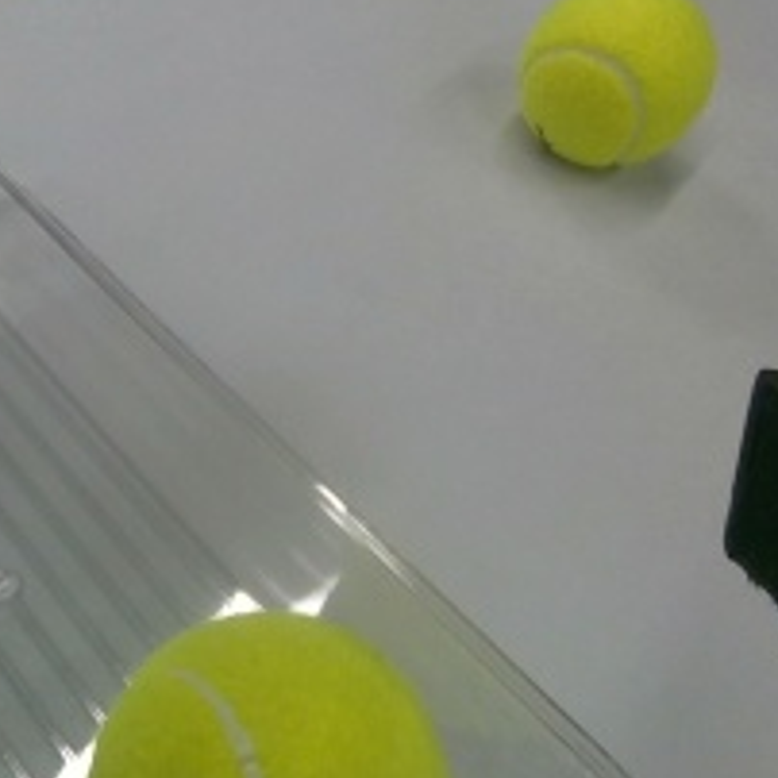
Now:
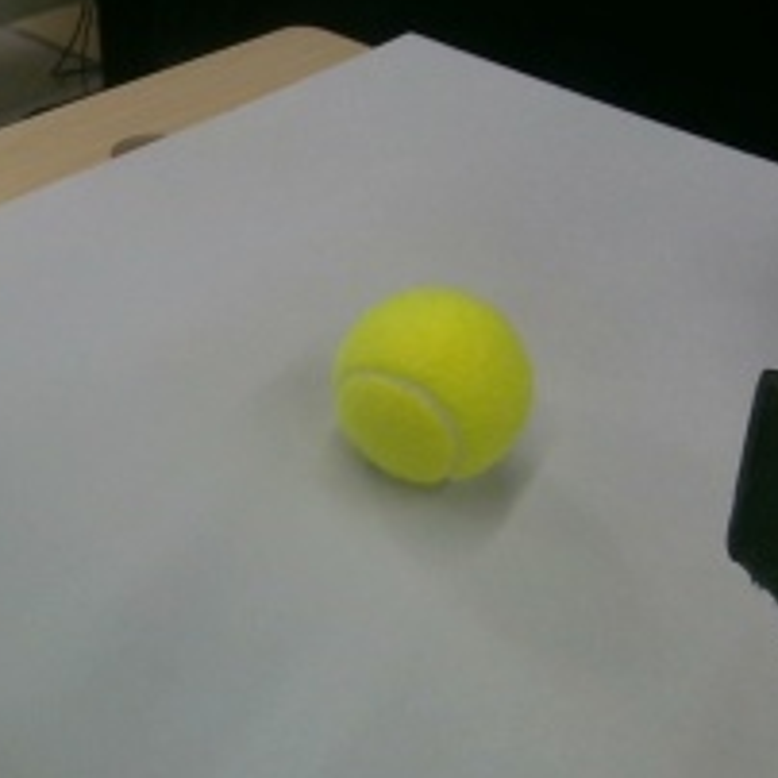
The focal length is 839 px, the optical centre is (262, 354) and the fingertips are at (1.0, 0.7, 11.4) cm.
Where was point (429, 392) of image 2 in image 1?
[621, 65]
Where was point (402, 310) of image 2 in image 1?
out of view
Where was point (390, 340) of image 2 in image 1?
[589, 17]
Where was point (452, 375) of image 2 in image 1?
[645, 50]
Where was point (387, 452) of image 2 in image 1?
[566, 129]
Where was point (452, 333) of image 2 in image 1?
[649, 10]
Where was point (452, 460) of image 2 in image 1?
[631, 136]
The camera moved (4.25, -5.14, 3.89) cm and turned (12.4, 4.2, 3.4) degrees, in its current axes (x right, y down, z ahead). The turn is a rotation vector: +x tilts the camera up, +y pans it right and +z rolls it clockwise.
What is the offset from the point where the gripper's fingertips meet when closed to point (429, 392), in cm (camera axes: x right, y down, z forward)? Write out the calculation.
Match in image 1: (621, 65)
Lens distortion: small
Corrected for the turn = (621, 65) rotated by (-12.4, -4.2, -3.4) degrees = (523, 245)
Shift in y = 245 - 392 = -147 px
Pixels from centre = 245 - 354 = -109 px
Depth = (focal length × move down - pixels from centre × move ahead) / shift = (839 × (-5.14) - (-109) × 3.89) / (-147) = (-4312.46 - (-424.01)) / (-147) = -3888.45 / (-147) = 26.5 cm
Right of the camera = (x - centre x) × depth / focal length = (429 - 262) × 26.5 / 839 = 5.3 cm
Down from the camera = (y - centre y) × depth / focal length = (392 - 354) × 26.5 / 839 = 1.2 cm
Offset = (right, down, depth) - fingertips = (5.3, 1.2, 26.5) - (1.0, 0.7, 11.4) = (4.3, 0.5, 15.1) cm
Would closing now pinch that exact spot? no
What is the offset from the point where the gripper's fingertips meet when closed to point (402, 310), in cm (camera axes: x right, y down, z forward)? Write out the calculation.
Match in image 1: out of view, so can't triangulate
Depth ≈ 27.3 cm
Right of the camera = (x - centre x) × depth / focal length = (402 - 262) × 27.3 / 839 = 4.6 cm
Down from the camera = (y - centre y) × depth / focal length = (310 - 354) × 27.3 / 839 = -1.4 cm
Offset = (right, down, depth) - fingertips = (4.6, -1.4, 27.3) - (1.0, 0.7, 11.4) = (3.6, -2.1, 15.9) cm
Would closing now pinch that exact spot? no
